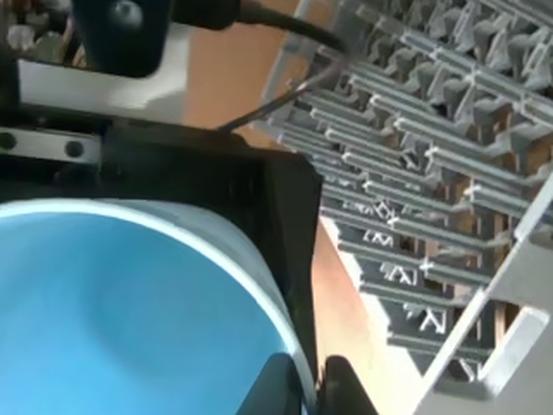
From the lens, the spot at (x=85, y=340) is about 13.1 centimeters away.
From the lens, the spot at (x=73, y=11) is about 15.4 centimeters away.
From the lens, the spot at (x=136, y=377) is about 13.4 centimeters away.
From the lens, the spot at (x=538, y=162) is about 37.7 centimeters away.
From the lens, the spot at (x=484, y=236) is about 39.7 centimeters away.
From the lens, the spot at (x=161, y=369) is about 13.6 centimeters away.
